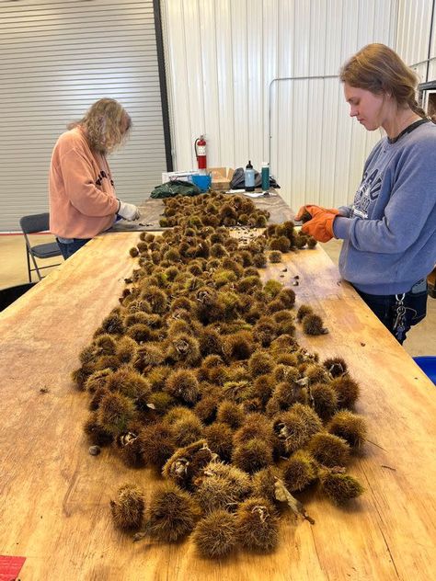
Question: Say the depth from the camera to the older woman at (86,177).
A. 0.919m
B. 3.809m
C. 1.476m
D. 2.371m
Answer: B.

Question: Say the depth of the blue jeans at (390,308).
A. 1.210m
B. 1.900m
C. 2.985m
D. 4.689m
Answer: C.

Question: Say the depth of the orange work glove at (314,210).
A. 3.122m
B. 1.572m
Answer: A.

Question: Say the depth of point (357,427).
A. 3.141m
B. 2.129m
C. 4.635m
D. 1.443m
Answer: B.

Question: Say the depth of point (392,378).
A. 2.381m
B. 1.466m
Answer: A.

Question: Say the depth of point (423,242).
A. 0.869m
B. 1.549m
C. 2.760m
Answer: C.

